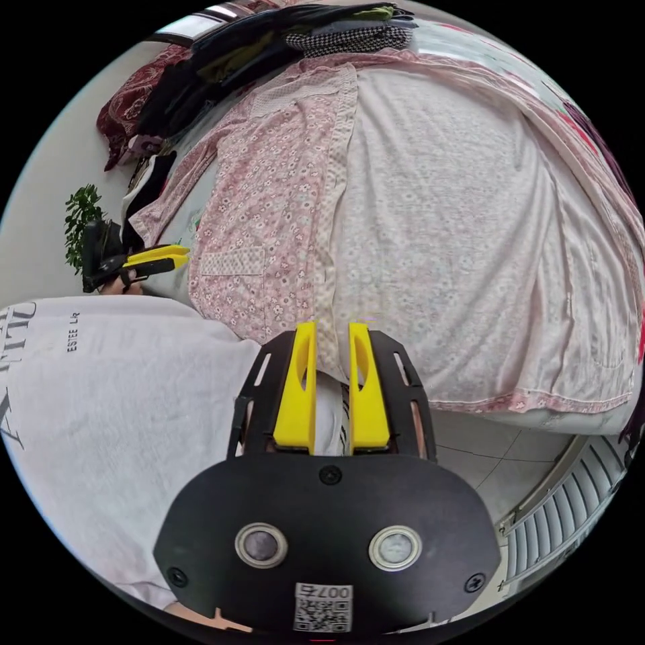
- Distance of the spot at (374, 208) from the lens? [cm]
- 14.3 centimeters.
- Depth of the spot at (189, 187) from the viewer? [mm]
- 250 millimeters.
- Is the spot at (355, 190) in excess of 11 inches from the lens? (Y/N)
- N.
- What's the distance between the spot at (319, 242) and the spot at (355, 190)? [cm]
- 6.3 centimeters.
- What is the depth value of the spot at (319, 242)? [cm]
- 16.2 centimeters.
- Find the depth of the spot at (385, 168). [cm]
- 13.3 centimeters.
